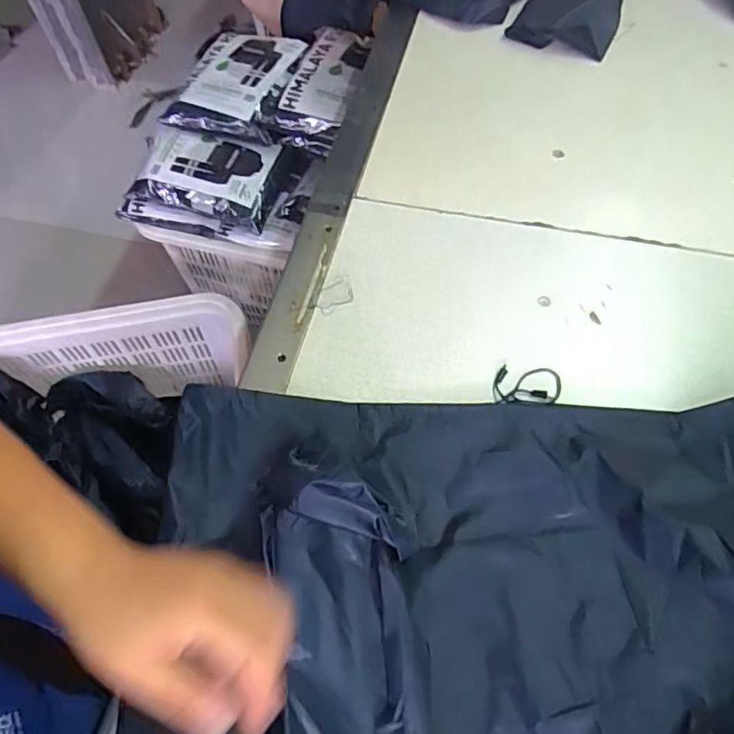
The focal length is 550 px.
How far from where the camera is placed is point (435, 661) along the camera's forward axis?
0.41m

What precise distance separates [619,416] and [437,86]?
547 mm

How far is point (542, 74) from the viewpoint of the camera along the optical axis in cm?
81.5

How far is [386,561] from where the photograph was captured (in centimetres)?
40.3

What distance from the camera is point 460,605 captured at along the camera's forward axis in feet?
1.43

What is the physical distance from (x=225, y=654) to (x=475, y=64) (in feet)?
2.80

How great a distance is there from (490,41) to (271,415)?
0.74 m

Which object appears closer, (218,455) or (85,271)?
(218,455)

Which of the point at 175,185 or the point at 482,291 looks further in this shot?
the point at 175,185

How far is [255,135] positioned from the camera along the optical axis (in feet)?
3.94

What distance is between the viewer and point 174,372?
1.30m

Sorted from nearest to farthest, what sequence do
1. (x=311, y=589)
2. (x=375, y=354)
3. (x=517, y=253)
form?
(x=311, y=589)
(x=375, y=354)
(x=517, y=253)

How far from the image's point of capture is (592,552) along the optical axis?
44.5cm

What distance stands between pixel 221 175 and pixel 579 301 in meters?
0.86

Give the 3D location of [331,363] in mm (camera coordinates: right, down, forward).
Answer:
(-36, -4, 561)

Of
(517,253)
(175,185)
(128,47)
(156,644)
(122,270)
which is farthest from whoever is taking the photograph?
(128,47)

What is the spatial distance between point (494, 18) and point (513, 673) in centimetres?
94.8

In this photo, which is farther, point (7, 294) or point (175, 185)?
point (7, 294)

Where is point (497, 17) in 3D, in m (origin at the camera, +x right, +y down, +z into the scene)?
(0.214, -0.573, 0.907)

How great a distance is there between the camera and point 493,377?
546 mm

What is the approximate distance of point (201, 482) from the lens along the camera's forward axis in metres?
0.46

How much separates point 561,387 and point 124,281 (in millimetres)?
1805

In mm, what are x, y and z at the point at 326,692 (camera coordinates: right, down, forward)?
(-27, 219, 372)
